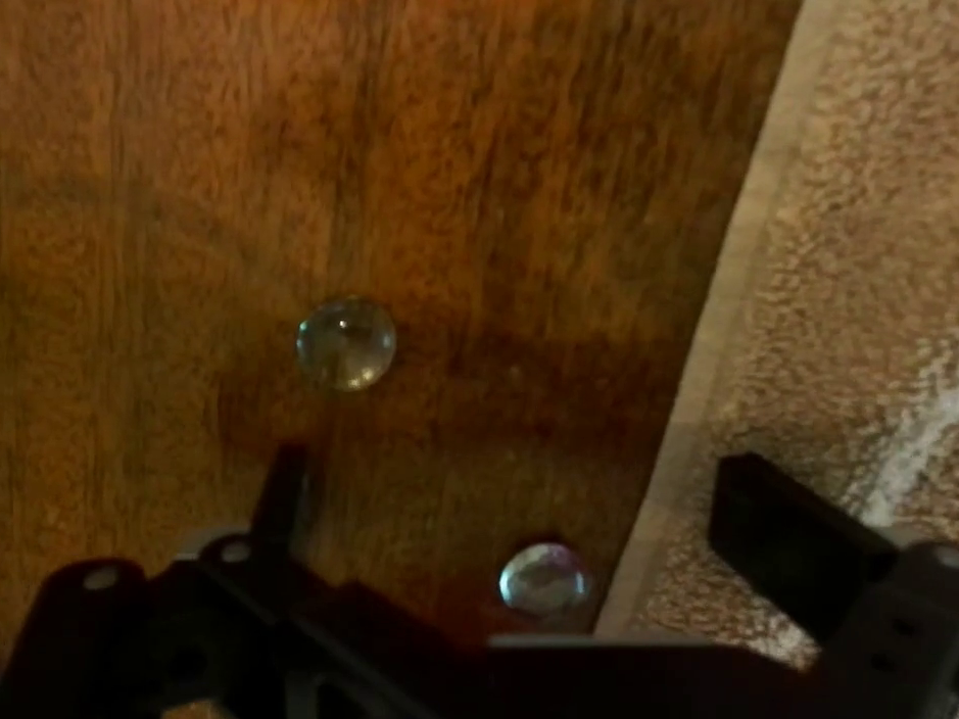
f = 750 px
What distance is the orange towel from the camera at, in centimeters? 14
Planning a pinch grasp on the glassy pebble: how wide is it, in centimeters? 2
What is the distance between the camera and the glassy pebble, in centimeters? 16
